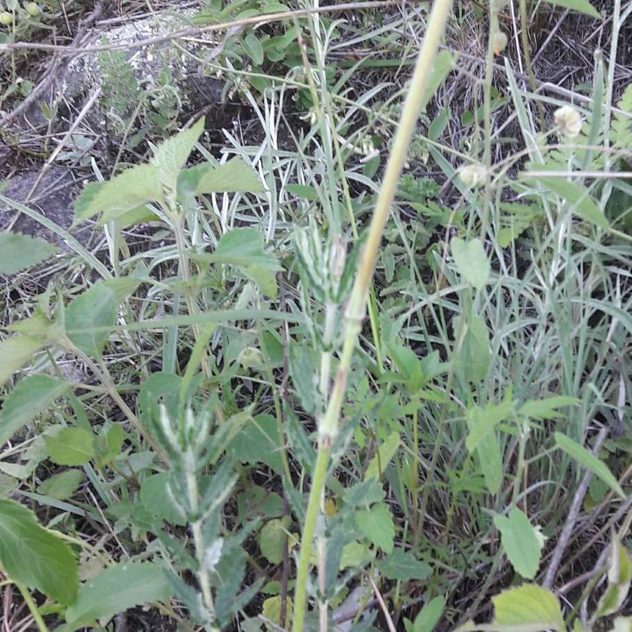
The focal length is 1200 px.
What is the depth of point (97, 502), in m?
0.581
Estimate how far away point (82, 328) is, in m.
0.500
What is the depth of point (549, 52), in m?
0.749
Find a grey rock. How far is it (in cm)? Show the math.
Pixel: (137, 72)
Edge pixels: (29, 101), (217, 50)
Size in the image = sqrt((217 - 29)^2 + (101 - 50)^2) = 195 px
Physical size ≈ 12.5 cm
Depth = focal length * physical size / size in the image = 1200 * 12.5 / 195 = 76.9 cm
